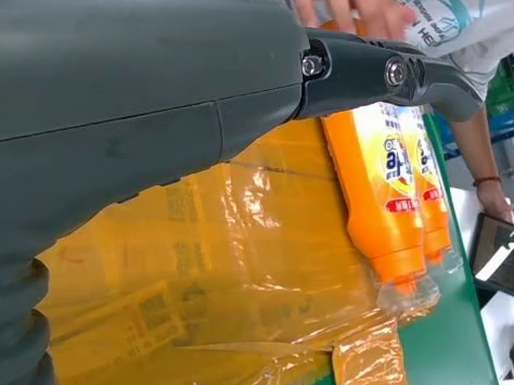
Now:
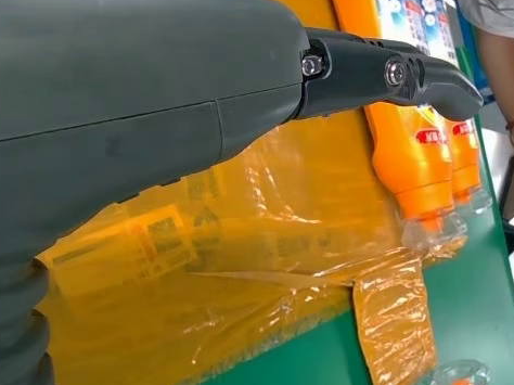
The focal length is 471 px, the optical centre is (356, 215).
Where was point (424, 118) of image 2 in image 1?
[394, 188]
